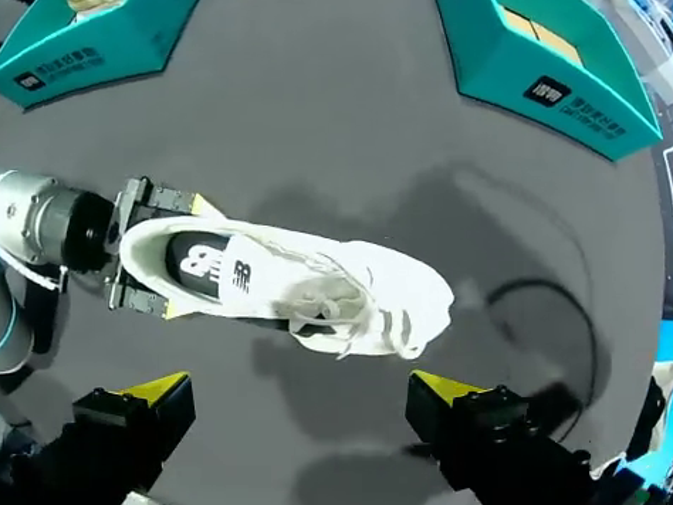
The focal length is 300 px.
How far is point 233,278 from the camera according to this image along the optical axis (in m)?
0.204

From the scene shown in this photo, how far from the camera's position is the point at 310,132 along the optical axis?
0.320 meters

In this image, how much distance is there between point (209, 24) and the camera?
33.0 cm

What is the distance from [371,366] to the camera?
301mm

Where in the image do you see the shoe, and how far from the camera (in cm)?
(294, 285), 21.5 cm

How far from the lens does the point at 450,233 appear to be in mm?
320

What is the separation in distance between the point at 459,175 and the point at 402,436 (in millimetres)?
310

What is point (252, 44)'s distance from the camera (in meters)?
0.329

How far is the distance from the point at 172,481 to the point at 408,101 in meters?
0.577

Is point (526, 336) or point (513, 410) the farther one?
point (526, 336)

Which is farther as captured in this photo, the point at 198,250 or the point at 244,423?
the point at 244,423

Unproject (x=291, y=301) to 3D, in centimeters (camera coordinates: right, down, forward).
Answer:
(-3.3, 3.6, 21.8)

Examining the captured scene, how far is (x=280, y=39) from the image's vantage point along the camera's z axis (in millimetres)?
332

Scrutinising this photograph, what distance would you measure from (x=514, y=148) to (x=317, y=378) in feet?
1.251

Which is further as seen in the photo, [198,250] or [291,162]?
[291,162]

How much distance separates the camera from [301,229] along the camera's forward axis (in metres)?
0.308

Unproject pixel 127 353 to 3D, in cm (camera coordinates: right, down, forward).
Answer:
(-24.5, 11.9, 27.8)

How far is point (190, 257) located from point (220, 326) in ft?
0.276
